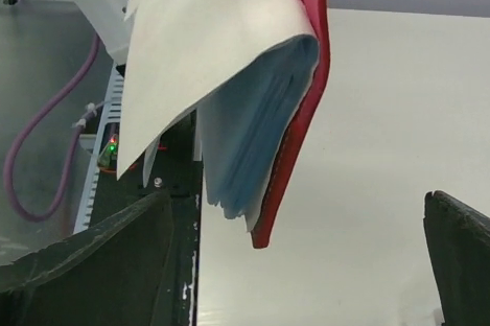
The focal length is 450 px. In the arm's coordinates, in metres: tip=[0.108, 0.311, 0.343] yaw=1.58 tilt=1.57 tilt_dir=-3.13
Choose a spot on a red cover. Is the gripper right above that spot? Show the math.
Red cover: pixel (293, 141)
Spot straight below the gripper: (297, 199)
Offset right in the image ≈ -0.005 m
Offset up in the image ≈ -0.003 m
Image right, in the arm's axes = (cos(yaw), sin(yaw)) = (cos(1.58), sin(1.58)) = (-0.009, 1.000)
Image up, in the arm's axes = (-sin(yaw), cos(yaw)) = (-1.000, -0.009)
Move = offset right × image right + offset up × image up = -0.005 × (-0.009, 1.000) + (-0.003) × (-1.000, -0.009) = (0.003, -0.005) m
New position = tip + move = (0.108, 0.311) + (0.003, -0.005) = (0.111, 0.306) m
Distance to move = √(0.003² + (-0.005)²) = 0.006 m
Lined up (within 0.02 m)? 0.006 < 0.02, so yes
